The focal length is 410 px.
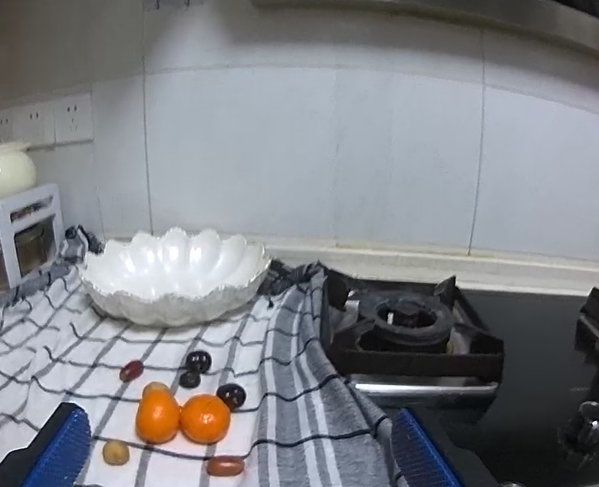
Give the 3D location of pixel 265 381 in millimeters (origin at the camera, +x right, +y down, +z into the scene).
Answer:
(-32, 136, 395)

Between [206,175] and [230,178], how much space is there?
0.043m

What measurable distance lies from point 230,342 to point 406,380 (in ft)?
0.701

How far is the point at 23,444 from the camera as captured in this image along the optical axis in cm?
27.7

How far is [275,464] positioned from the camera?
0.960 ft

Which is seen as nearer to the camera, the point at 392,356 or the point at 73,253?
the point at 392,356

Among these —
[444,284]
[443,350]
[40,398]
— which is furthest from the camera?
[444,284]

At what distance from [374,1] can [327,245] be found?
421 mm

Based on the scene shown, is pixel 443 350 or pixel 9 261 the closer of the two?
pixel 443 350

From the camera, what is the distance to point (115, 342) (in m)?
0.468

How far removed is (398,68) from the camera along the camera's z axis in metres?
0.636

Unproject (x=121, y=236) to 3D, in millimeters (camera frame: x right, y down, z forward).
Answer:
(-339, -18, 742)

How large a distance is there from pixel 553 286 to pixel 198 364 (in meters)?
0.678

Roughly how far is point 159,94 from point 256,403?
1.773ft

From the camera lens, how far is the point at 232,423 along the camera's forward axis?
1.151ft

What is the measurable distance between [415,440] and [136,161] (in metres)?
0.712

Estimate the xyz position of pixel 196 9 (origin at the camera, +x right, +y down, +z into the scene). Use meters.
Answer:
(-0.159, -0.405, 0.613)

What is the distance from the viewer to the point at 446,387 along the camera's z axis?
39.9 centimetres

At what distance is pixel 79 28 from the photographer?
618 mm

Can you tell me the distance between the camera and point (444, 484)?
0.252 ft

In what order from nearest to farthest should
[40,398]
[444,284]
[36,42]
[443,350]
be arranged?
[40,398] < [443,350] < [444,284] < [36,42]

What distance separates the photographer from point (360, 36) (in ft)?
2.042

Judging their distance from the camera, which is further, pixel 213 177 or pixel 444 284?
pixel 213 177
